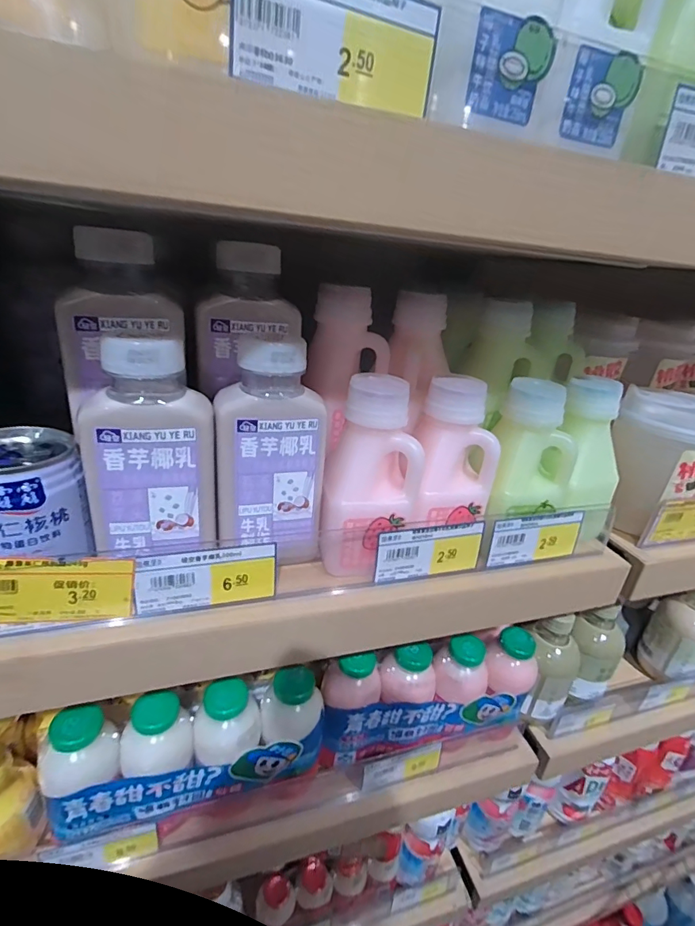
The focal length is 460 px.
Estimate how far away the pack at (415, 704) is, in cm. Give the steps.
Edges: (324, 715), (538, 673)
True span ≈ 20.7 cm
Span in the image = √((538 - 324)² + (715 - 673)²) = 218 px
Depth = focal length × true span / span in the image = 460 × 20.7 / 218 = 43.7 cm
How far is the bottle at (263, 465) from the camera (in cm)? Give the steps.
Edges: (273, 340), (279, 564)
True span ≈ 14.5 cm
Span in the image = √((279 - 273)² + (564 - 340)²) = 224 px
Depth = focal length × true span / span in the image = 460 × 14.5 / 224 = 29.8 cm
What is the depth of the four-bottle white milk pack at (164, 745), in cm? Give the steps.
Edges: (37, 781), (324, 710)
True span ≈ 23.1 cm
Span in the image = √((324 - 37)² + (781 - 710)²) = 296 px
Depth = focal length × true span / span in the image = 460 × 23.1 / 296 = 35.9 cm
